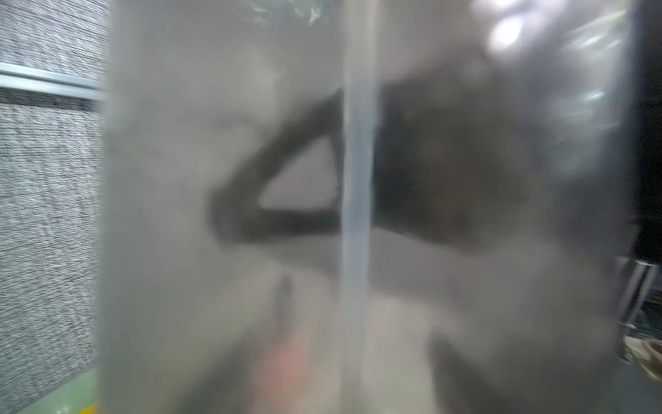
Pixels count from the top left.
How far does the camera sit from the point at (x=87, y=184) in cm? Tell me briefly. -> Around 39.4 centimeters.
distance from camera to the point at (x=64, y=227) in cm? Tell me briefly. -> Looks like 37.7 centimeters.
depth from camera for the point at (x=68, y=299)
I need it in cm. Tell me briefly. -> 39.0 centimeters or so.
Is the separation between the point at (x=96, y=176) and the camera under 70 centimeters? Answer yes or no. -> Yes.
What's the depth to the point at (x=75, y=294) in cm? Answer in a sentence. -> I'd estimate 39.7 centimeters.
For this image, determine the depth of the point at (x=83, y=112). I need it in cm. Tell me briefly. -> Approximately 38.0 centimeters.
